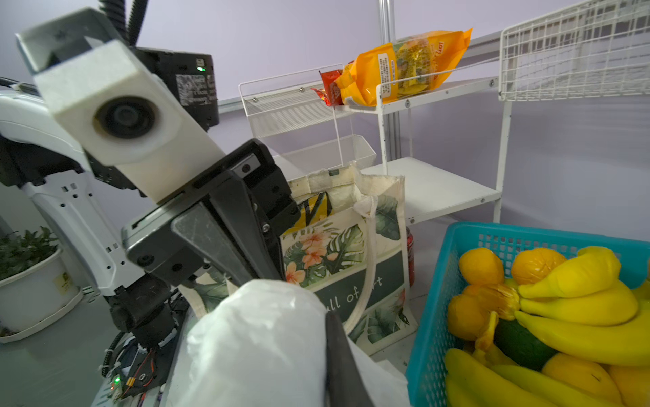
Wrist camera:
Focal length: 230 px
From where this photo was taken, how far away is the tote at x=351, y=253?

That's 31.5 centimetres.

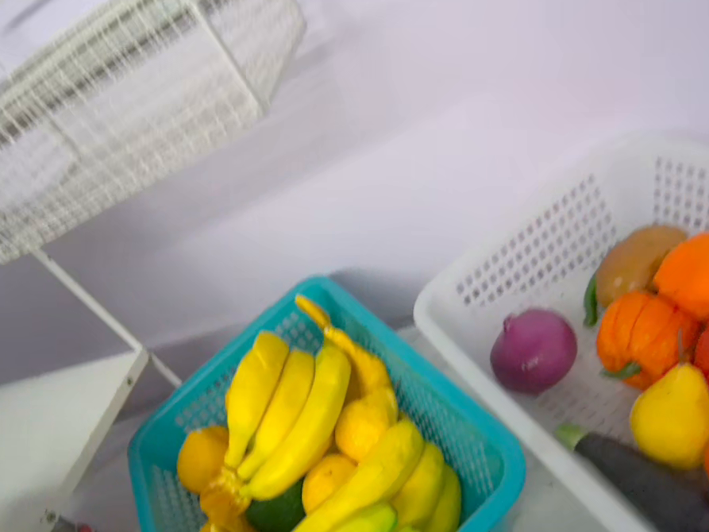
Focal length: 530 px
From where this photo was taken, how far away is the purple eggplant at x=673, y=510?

That's 30.6 centimetres.

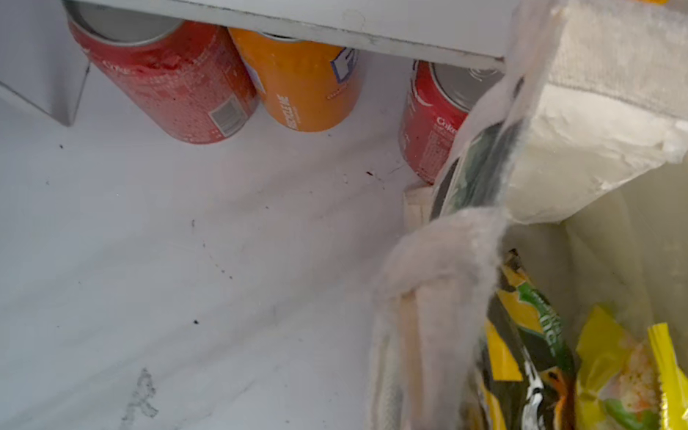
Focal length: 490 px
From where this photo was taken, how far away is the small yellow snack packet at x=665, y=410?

That's 16.2 centimetres.

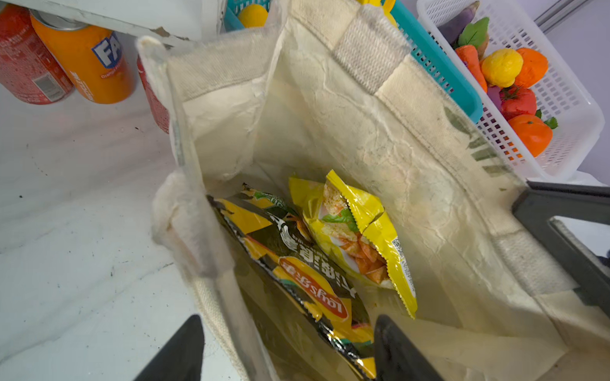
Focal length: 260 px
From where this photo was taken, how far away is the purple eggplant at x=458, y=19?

That's 52.0 centimetres.

